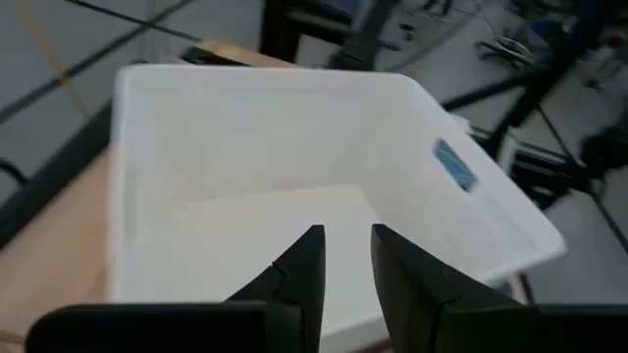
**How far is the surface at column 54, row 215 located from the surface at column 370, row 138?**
18.1 inches.

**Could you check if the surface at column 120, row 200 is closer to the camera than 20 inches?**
Yes.

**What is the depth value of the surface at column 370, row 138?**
20.1 inches.

